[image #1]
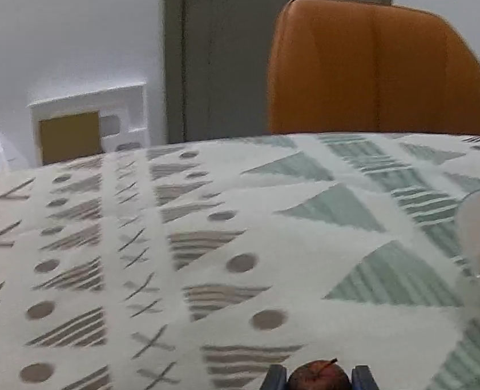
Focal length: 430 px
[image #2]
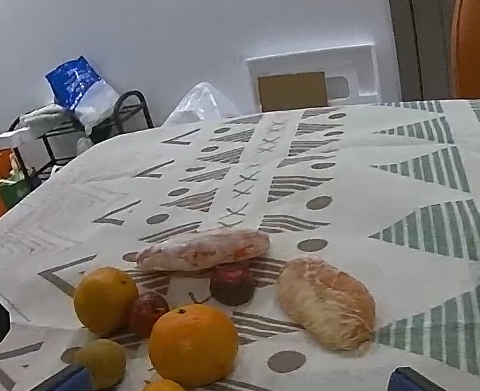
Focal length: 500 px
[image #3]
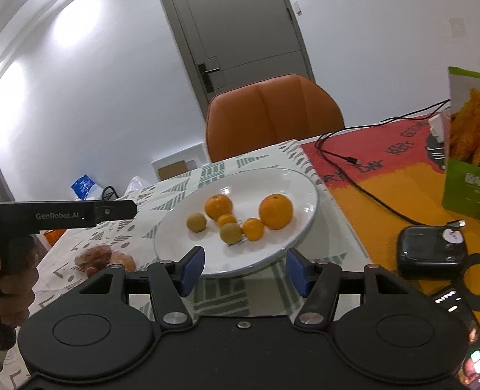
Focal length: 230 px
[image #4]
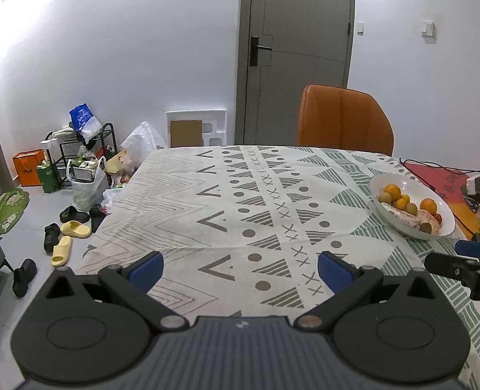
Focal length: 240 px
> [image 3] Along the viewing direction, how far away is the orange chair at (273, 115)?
783 mm
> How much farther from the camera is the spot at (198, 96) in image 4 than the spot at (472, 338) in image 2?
1410 mm
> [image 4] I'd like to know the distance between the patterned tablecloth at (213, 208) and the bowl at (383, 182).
350 mm
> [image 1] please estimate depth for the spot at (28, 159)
1539 mm
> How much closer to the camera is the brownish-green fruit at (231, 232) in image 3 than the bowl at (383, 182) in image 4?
166 mm
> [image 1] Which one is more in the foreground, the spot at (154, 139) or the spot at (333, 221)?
the spot at (333, 221)
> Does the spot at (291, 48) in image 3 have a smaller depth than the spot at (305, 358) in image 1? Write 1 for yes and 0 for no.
0
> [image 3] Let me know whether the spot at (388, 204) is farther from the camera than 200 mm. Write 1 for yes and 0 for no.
1
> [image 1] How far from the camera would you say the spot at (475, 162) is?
404 mm
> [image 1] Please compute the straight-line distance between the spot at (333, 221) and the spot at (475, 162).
220 mm
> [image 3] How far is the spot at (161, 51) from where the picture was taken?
1409 mm
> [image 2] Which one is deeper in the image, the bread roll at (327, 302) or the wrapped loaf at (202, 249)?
the wrapped loaf
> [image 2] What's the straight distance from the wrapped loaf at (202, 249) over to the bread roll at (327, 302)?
79 mm
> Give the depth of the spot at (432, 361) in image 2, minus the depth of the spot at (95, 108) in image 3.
-1354 mm
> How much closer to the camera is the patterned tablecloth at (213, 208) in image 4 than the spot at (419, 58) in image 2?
1205 mm
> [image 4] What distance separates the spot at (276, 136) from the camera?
1826 mm
